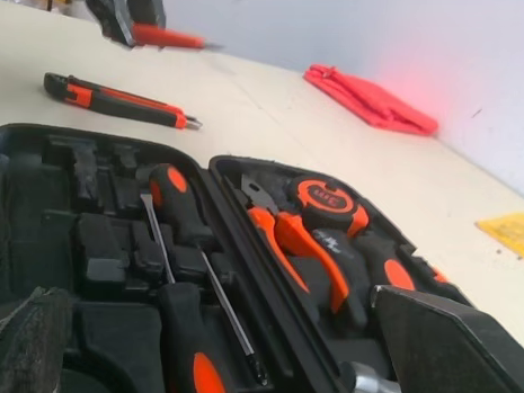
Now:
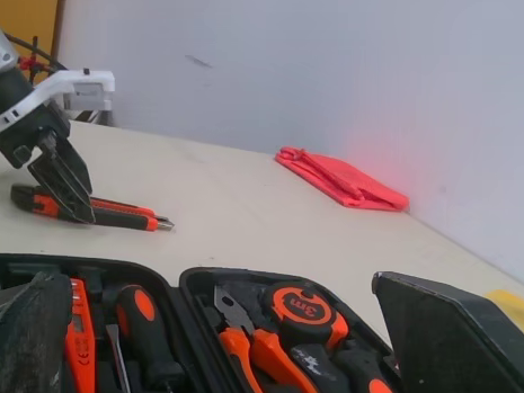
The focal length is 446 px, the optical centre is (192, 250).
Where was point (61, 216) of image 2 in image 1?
[94, 108]
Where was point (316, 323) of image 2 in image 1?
[338, 211]
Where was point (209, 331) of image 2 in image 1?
[237, 205]
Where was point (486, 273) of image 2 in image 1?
[509, 198]
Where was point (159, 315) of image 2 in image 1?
[190, 189]
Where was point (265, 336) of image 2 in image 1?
[289, 217]
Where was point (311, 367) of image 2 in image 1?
[331, 246]
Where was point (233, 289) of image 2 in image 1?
[260, 178]
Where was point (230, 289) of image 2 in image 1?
[256, 178]
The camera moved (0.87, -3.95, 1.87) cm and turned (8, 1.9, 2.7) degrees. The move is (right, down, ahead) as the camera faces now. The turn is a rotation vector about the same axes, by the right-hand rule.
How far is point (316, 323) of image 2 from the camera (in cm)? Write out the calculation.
In image 1: (338, 211)
Lens distortion: small
Corrected for the turn = (338, 211) rotated by (-8, -1.9, -2.7) degrees = (321, 267)
Parallax in y = 267 − 323 = -56 px
Pixels from centre = 267 − 250 = 17 px
Depth = (focal length × move down − pixels from centre × move ahead) / parallax = (446 × (-3.95) − 17 × 1.87) / (-56) = (-1761.7 − 31.79) / (-56) = -1793.49 / (-56) = 32.0 cm
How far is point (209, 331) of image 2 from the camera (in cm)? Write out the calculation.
In image 1: (237, 205)
Lens distortion: small
Corrected for the turn = (237, 205) rotated by (-8, -1.9, -2.7) degrees = (221, 266)
Parallax in y = 266 − 331 = -65 px
Pixels from centre = 266 − 250 = 16 px
Depth = (focal length × move down − pixels from centre × move ahead) / parallax = (446 × (-3.95) − 16 × 1.87) / (-65) = (-1761.7 − 29.92) / (-65) = -1791.62 / (-65) = 27.6 cm
